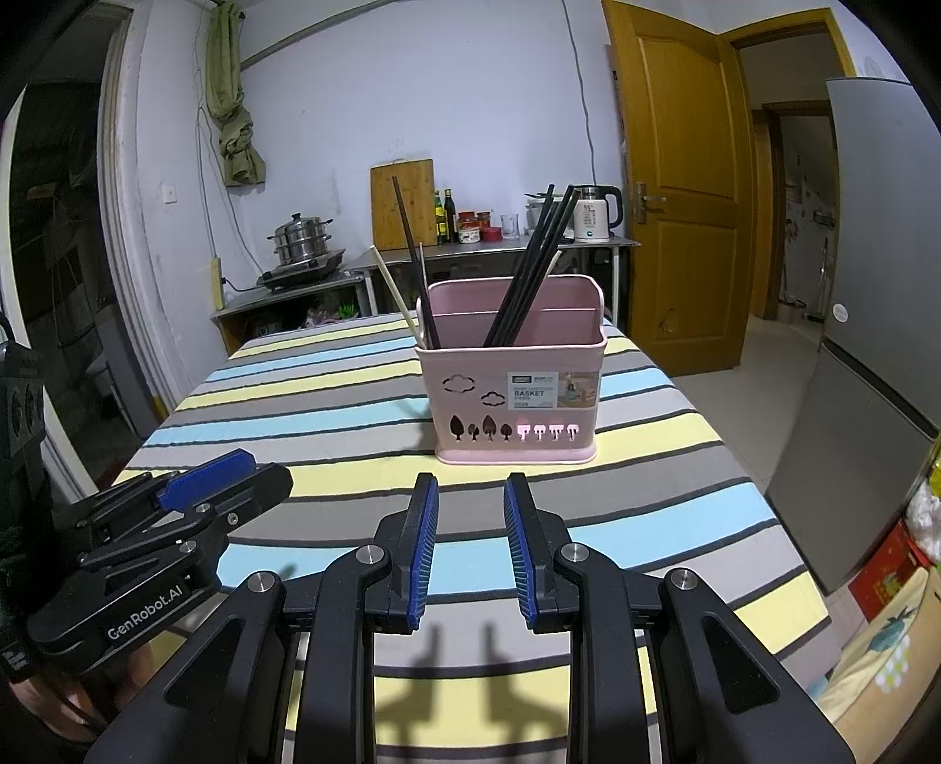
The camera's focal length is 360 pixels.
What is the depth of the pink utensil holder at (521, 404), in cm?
27.7
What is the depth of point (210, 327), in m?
1.287
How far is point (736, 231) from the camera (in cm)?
132.7
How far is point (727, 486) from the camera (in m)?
0.245
